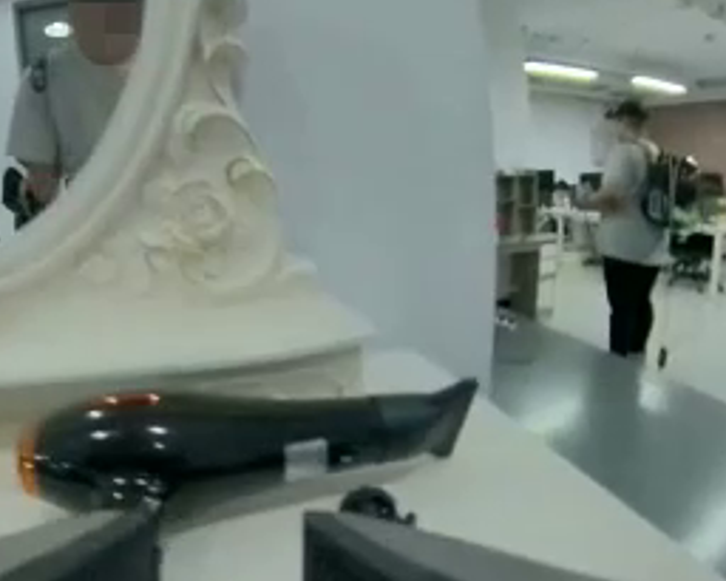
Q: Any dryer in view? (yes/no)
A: Yes
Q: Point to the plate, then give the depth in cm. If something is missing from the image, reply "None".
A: None
